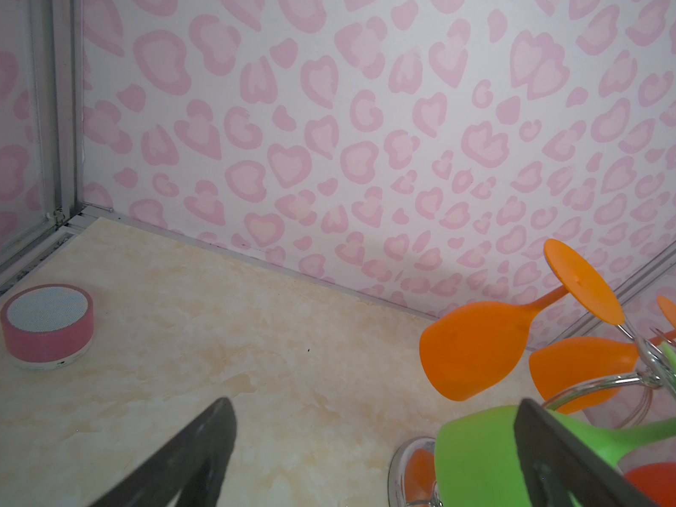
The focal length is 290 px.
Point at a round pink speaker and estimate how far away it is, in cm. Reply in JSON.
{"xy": [46, 316], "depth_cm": 27.7}
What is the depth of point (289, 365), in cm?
42.9
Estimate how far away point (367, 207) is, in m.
0.550
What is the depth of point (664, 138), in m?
0.555
